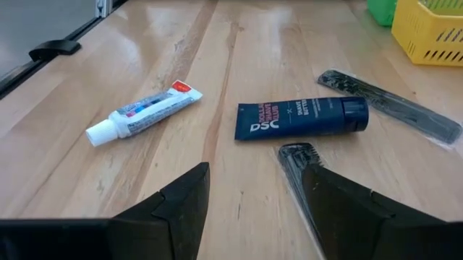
Relative to the camera, the dark blue tube near [330, 115] sits at a depth of 178 millimeters.
Measured along its longest side, the dark blue tube near [330, 115] is about 101 millimeters.
